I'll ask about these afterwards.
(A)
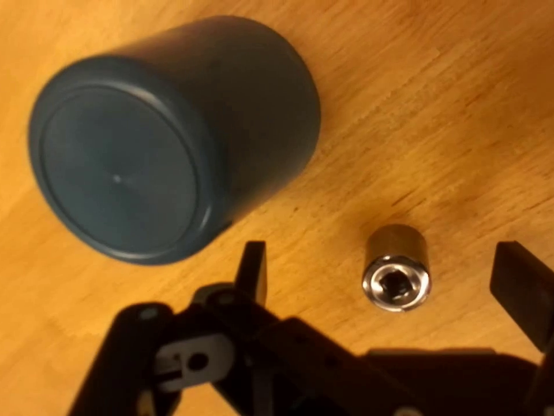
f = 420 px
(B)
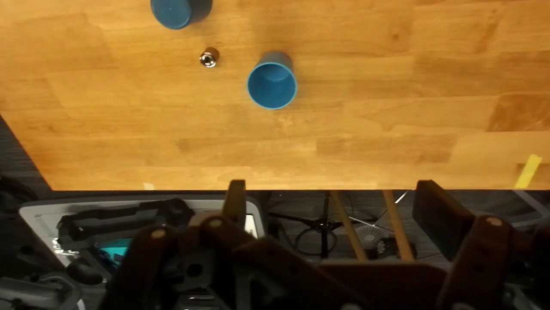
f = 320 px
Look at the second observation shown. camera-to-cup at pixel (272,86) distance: 55 centimeters.
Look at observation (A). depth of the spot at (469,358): 9 centimeters.
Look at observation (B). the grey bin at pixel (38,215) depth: 129 centimeters.
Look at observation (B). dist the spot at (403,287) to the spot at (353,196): 167 centimeters.
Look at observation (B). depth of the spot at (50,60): 58 centimeters.
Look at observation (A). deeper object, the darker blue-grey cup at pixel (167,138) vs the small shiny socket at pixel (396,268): The small shiny socket.
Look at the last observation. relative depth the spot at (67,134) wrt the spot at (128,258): 58 centimeters.
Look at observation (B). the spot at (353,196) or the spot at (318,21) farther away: The spot at (353,196).
